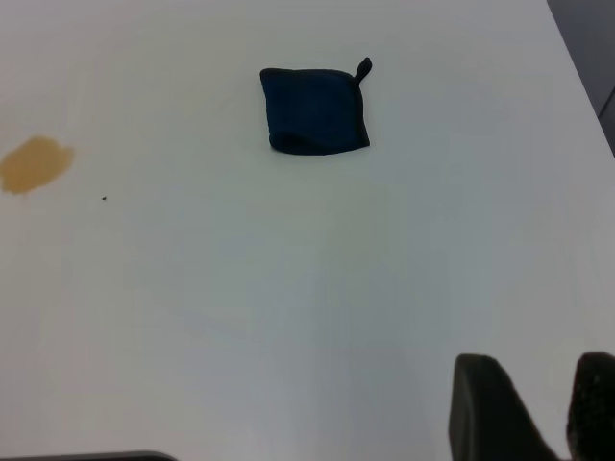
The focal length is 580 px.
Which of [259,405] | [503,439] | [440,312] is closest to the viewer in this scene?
[503,439]

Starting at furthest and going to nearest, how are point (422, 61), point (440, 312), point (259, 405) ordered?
point (422, 61) > point (440, 312) > point (259, 405)

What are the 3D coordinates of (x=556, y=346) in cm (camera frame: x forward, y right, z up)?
(49.7, 21.5, -9.4)

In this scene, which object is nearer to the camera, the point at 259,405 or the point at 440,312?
the point at 259,405

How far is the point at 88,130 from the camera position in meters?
0.629

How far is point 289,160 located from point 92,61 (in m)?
0.274

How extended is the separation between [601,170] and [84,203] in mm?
519

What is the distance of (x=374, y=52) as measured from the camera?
69.7 centimetres

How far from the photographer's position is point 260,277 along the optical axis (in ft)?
1.750

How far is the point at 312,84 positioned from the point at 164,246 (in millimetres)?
247

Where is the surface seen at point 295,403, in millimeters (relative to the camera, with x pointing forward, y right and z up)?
(471, -5, -135)

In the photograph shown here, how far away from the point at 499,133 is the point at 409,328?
0.253 meters

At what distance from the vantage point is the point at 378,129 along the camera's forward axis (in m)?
0.631

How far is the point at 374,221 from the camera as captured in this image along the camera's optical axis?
0.566 m

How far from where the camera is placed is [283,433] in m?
0.459

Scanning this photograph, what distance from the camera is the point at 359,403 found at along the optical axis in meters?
0.471

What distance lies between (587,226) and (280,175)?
0.301m

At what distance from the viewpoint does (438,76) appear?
2.212 feet

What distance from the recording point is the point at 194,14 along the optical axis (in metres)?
0.733

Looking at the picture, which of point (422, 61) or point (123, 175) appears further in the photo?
point (422, 61)

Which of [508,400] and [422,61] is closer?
[508,400]

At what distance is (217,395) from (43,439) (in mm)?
136

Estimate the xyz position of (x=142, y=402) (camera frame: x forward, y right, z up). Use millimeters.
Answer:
(472, -128, -134)
